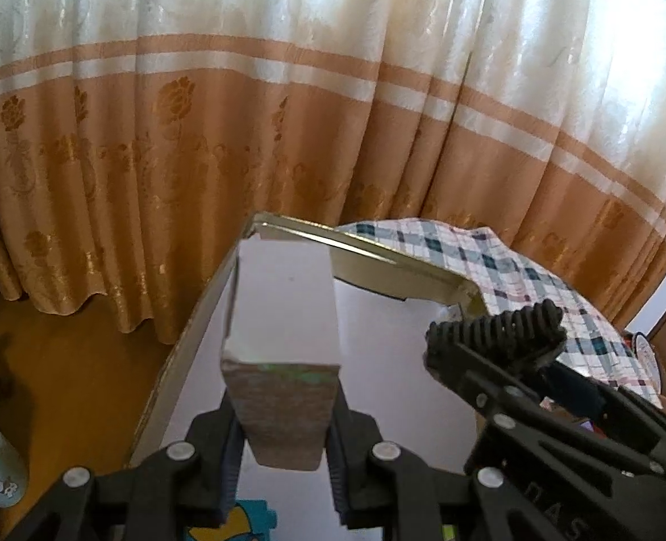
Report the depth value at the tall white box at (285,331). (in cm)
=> I'd say 7.3 centimetres.
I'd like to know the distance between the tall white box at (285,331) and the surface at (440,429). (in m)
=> Estimated: 0.180 metres.
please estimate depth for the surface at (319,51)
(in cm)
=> It's about 47.9 centimetres away.
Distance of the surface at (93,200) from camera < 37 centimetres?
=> No.
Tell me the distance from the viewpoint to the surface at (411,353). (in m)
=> 0.251 metres, roughly.
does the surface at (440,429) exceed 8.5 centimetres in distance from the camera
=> Yes.
